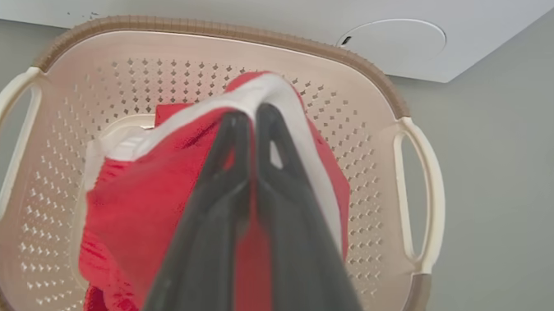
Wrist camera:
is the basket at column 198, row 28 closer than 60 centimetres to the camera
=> Yep.
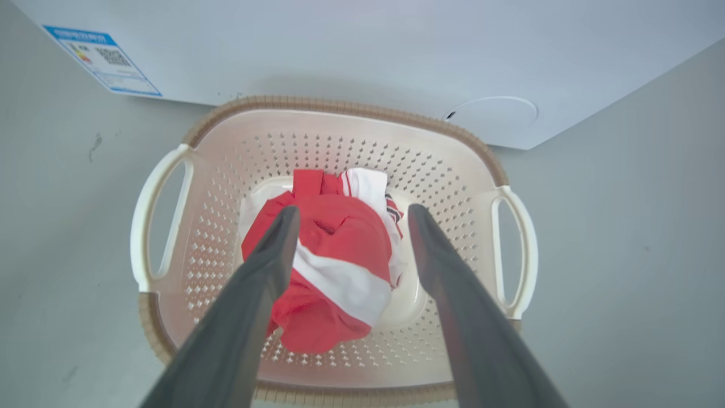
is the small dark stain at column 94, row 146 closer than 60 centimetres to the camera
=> Yep.
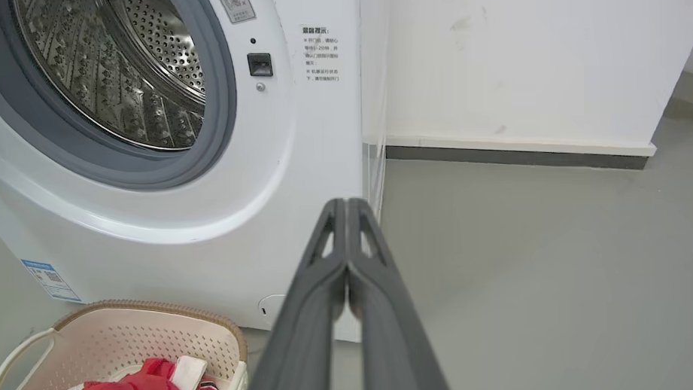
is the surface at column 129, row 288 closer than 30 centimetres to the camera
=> Nope.
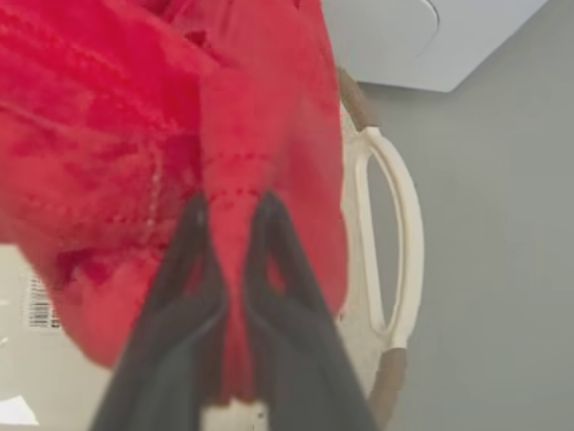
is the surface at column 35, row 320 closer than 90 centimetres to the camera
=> Yep.
